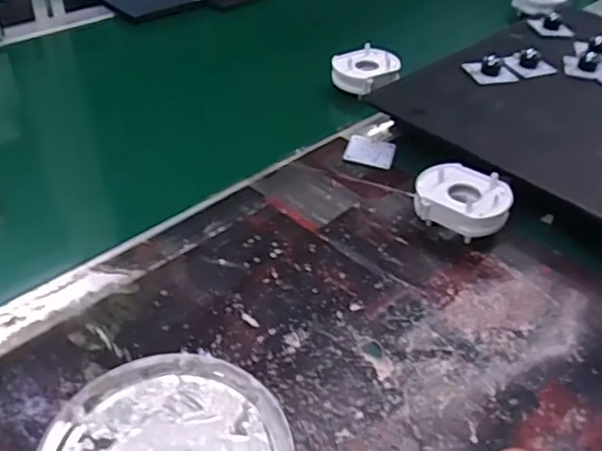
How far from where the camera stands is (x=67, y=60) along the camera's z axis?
2.631 ft

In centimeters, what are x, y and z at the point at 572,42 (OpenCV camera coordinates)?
(31.8, -21.4, 68.2)

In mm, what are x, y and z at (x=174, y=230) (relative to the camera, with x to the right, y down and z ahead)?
(-98, 4, 454)

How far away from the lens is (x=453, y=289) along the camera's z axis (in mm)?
419

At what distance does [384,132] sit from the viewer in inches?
22.68

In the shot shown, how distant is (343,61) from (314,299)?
317 millimetres

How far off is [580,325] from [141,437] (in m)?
0.292

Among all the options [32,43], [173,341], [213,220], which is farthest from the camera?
[32,43]

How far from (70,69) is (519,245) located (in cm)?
65.0

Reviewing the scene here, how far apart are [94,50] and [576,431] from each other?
0.739 meters

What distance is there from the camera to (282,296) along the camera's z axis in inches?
15.90

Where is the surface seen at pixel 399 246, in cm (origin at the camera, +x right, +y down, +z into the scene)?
(7.6, 1.6, 45.2)

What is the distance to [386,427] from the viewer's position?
1.094 ft

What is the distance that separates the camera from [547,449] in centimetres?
32.8

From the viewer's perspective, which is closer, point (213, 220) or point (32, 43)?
point (213, 220)

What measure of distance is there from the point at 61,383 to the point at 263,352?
121mm

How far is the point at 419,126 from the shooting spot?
523mm

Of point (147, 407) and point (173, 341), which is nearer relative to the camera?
point (147, 407)

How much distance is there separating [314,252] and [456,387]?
143 mm

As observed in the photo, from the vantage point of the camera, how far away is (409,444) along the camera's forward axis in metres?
0.327

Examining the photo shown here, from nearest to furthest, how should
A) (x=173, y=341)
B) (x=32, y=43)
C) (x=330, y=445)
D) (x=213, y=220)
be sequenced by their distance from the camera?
(x=330, y=445)
(x=173, y=341)
(x=213, y=220)
(x=32, y=43)

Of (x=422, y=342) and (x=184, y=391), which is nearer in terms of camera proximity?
(x=184, y=391)

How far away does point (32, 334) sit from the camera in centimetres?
37.0
